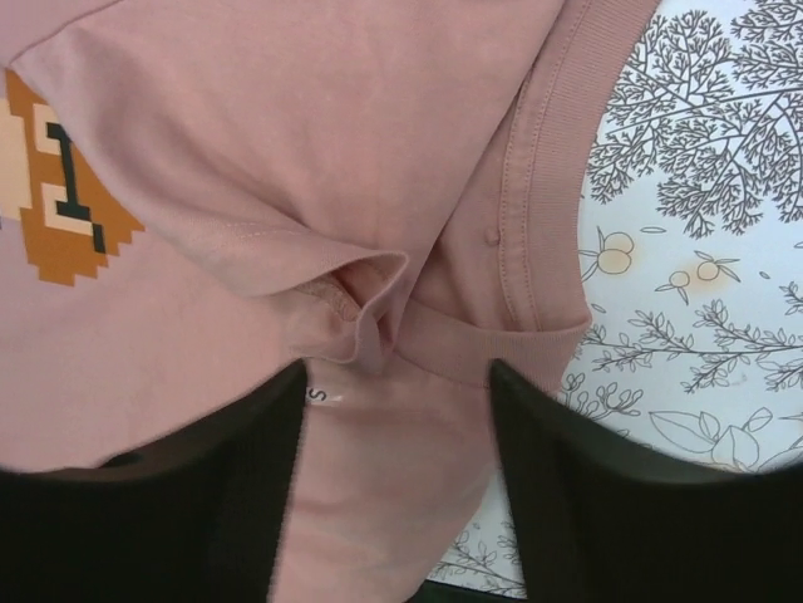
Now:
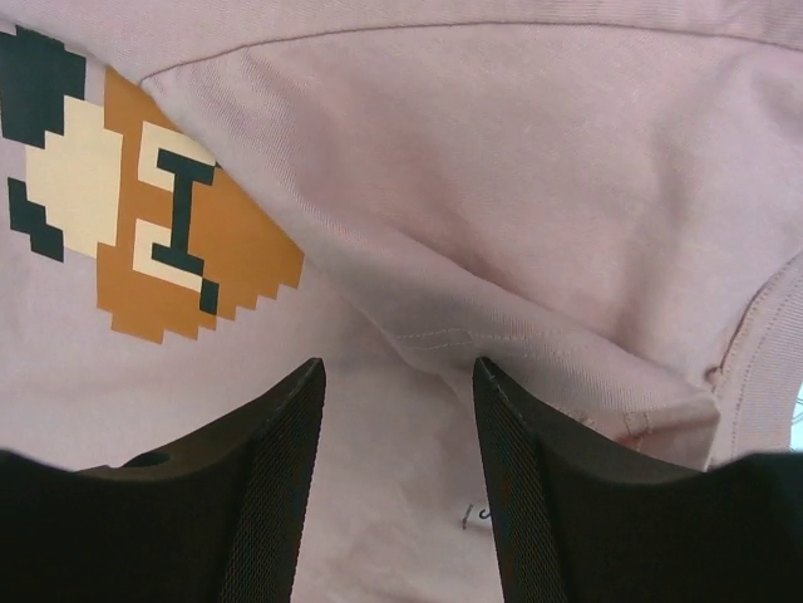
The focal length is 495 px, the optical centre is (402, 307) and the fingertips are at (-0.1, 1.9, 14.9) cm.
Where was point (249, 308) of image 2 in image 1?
[127, 243]
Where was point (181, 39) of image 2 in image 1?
[26, 24]
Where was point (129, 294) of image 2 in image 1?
[46, 247]
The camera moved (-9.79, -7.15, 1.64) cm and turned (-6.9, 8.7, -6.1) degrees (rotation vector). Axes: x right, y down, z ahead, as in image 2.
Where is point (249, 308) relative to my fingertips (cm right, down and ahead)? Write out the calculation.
Same point in image 1: (127, 243)
Lens distortion: small
With the camera's turn undone = (127, 243) rotated by (6.9, -8.7, 6.1) degrees = (22, 133)
Parallax in x = 22 − 249 = -227 px
Pixels from centre = 22 − 402 = -380 px
Depth = (focal length × move right − pixels from centre × move ahead) / parallax = (495 × (-9.79) − (-380) × 1.64) / (-227) = (-4846.05 − (-623.2)) / (-227) = -4222.85 / (-227) = 18.6 cm
Right of the camera = (x − centre x) × depth / focal length = (249 − 402) × 18.6 / 495 = -5.7 cm
Down from the camera = (y − centre y) × depth / focal length = (308 − 307) × 18.6 / 495 = 0.0 cm
From the fingertips = (right, down, depth) − fingertips = (-5.7, 0.0, 18.6) − (-0.1, 1.9, 14.9) = (-5.6, -1.9, 3.7) cm
Would closing now pinch that exact spot? no
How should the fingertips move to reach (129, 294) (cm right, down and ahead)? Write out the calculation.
Same point in image 1: (46, 247)
Lens distortion: small
With the camera's turn undone = (46, 247) rotated by (6.9, -8.7, 6.1) degrees = (-83, 124)
Parallax in x = -83 − 129 = -212 px
Pixels from centre = -83 − 402 = -485 px
Depth = (focal length × move right − pixels from centre × move ahead) / parallax = (495 × (-9.79) − (-485) × 1.64) / (-212) = (-4846.05 − (-795.4)) / (-212) = -4050.65 / (-212) = 19.1 cm
Right of the camera = (x − centre x) × depth / focal length = (129 − 402) × 19.1 / 495 = -10.5 cm
Down from the camera = (y − centre y) × depth / focal length = (294 − 307) × 19.1 / 495 = -0.5 cm
From the fingertips = (right, down, depth) − fingertips = (-10.5, -0.5, 19.1) − (-0.1, 1.9, 14.9) = (-10.4, -2.4, 4.2) cm
Would closing now pinch that exact spot? no
